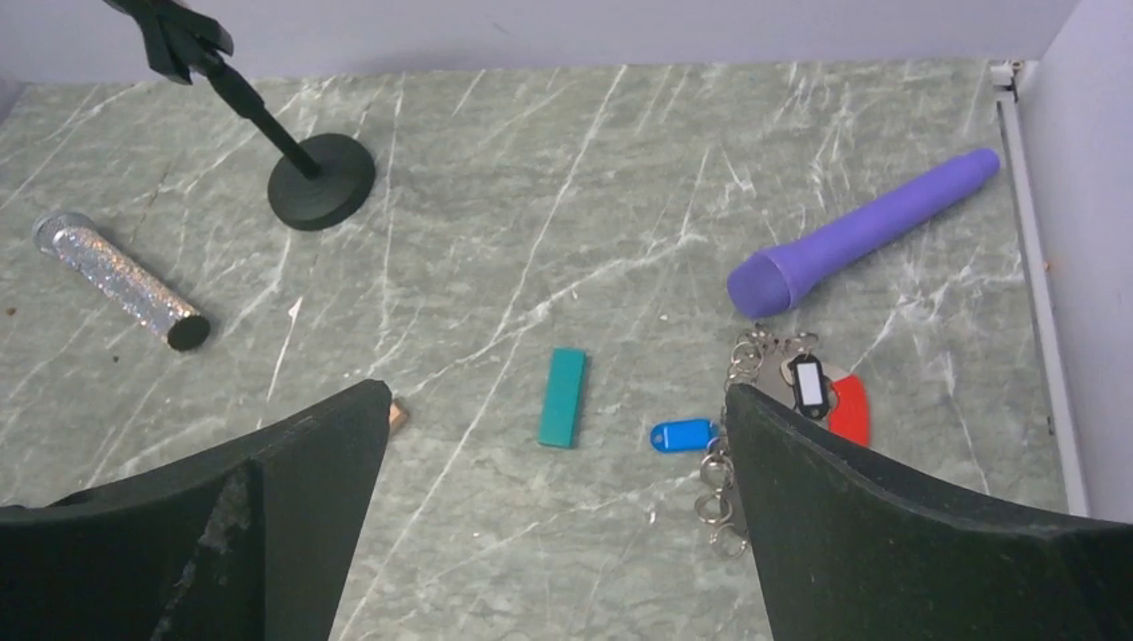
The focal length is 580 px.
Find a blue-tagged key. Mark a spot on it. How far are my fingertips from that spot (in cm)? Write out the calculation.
Where the fingertips would meet: pixel (554, 390), depth ~ 14.9 cm
Blue-tagged key: pixel (686, 434), depth ~ 42.3 cm
Forward = object depth - fingertip depth = 42.3 - 14.9 = 27.4 cm
Right of the fingertips ~ 8.5 cm
Down from the fingertips ~ 6.7 cm
Total distance = sqrt(forward**2 + right**2 + down**2) = sqrt(27.4**2 + 8.5**2 + 6.7**2) = 29.5 cm
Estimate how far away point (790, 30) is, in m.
0.518
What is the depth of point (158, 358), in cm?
53.9
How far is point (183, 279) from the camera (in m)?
0.571
